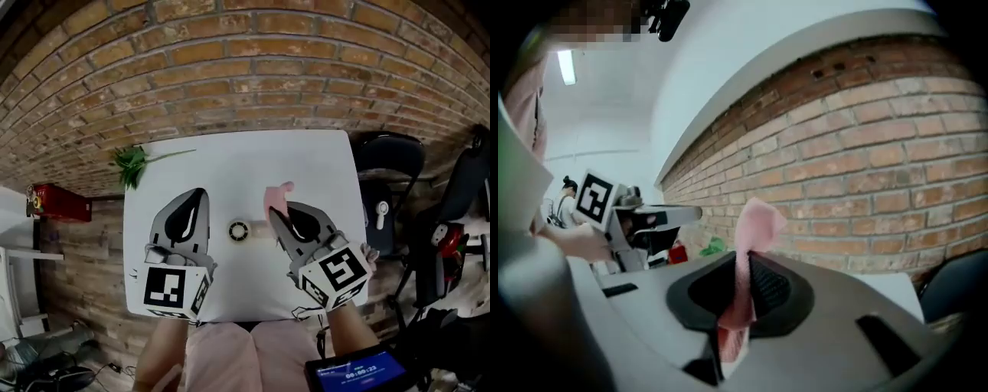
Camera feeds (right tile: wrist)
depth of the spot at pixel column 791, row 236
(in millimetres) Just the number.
370
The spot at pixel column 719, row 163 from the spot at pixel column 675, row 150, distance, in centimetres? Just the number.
42
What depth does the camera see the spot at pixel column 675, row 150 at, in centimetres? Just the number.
74
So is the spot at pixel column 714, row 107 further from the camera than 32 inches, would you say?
no
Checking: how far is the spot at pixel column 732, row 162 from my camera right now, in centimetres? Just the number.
53
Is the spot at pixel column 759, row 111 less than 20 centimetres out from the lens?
no
